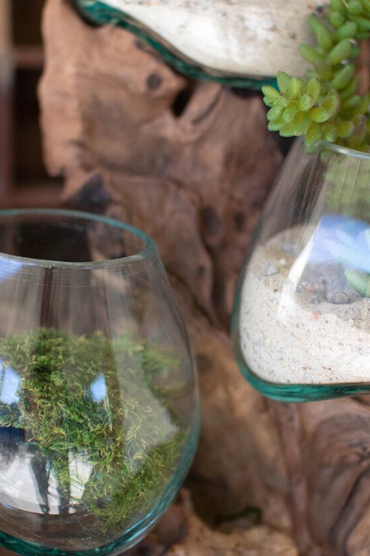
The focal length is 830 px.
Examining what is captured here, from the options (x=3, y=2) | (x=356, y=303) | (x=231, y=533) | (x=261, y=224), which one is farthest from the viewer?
(x=3, y=2)

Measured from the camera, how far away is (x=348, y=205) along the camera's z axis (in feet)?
1.54

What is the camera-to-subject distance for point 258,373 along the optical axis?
1.72 ft

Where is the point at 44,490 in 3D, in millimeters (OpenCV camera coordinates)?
(-79, 119, 475)

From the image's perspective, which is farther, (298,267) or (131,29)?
(131,29)

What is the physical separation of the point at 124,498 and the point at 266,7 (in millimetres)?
334

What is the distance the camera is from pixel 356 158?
1.53ft

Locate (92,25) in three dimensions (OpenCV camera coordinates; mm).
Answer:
(-79, -214, 699)

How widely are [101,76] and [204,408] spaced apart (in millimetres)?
287

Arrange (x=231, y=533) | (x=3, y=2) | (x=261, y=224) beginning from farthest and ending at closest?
(x=3, y=2) > (x=231, y=533) > (x=261, y=224)

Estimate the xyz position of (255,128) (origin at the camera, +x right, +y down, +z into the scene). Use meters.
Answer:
(0.06, -0.12, 0.68)

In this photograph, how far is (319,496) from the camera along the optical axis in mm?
663

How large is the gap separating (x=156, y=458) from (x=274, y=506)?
193mm

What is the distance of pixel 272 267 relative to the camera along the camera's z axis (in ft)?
1.66

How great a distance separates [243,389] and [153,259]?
8.0 inches

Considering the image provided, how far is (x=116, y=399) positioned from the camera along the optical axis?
483 millimetres

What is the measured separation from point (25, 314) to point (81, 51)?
297 mm

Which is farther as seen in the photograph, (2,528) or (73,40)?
(73,40)

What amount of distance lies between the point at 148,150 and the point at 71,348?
0.88 feet

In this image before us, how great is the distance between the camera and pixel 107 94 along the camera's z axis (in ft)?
2.27

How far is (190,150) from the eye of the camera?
2.26 ft

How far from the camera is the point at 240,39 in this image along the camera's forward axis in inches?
22.1
